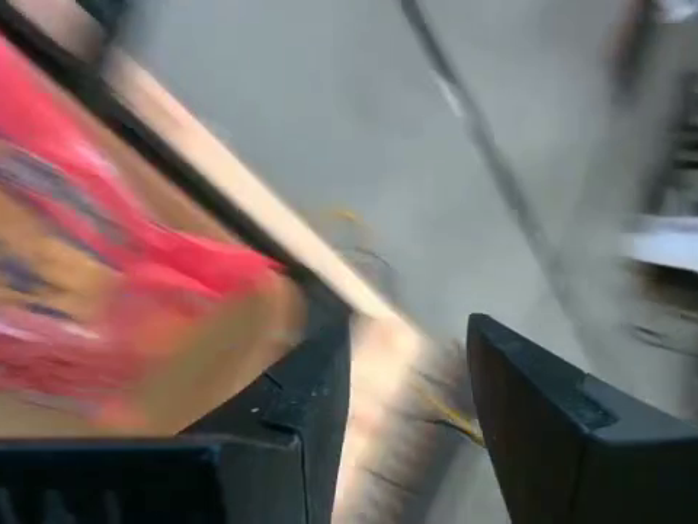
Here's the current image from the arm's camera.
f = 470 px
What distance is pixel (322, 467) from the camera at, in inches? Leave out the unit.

2.9

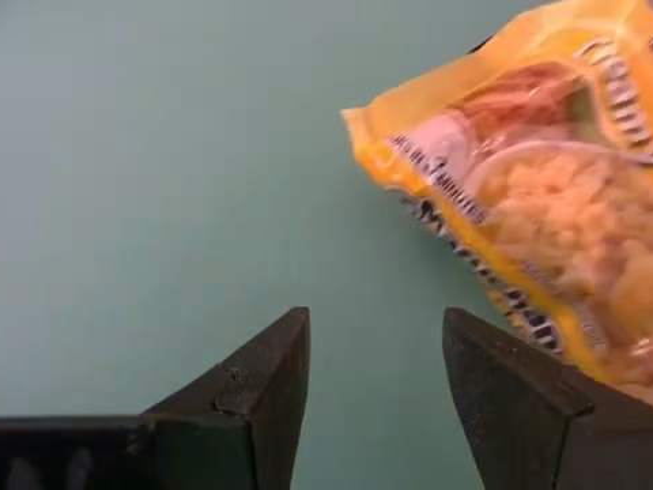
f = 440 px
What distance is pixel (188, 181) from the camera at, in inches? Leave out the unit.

6.5

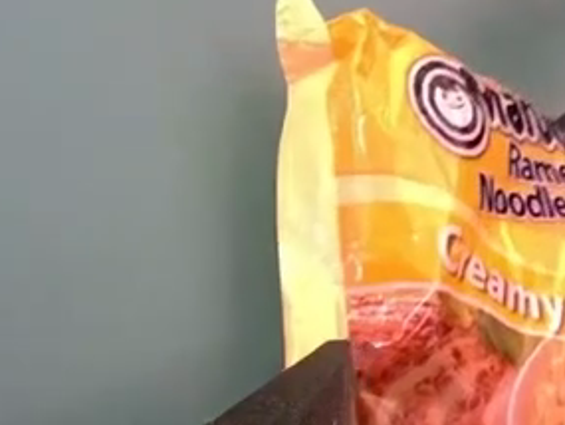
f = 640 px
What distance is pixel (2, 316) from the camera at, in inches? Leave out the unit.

3.6

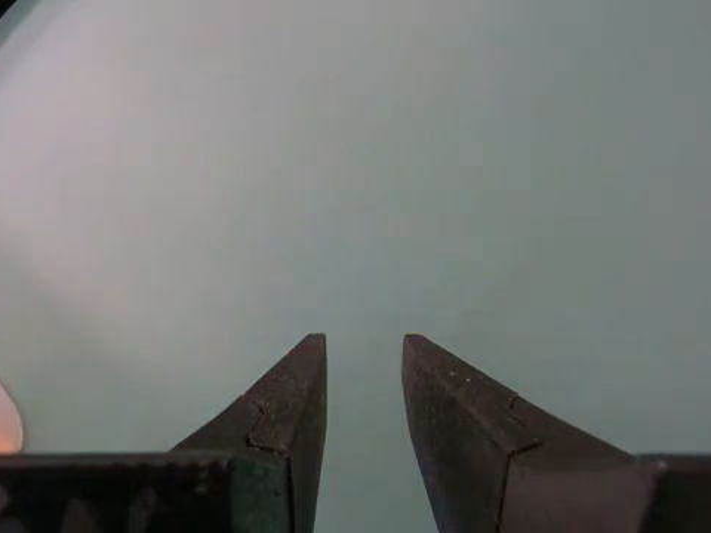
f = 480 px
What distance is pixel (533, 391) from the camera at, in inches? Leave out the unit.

5.1

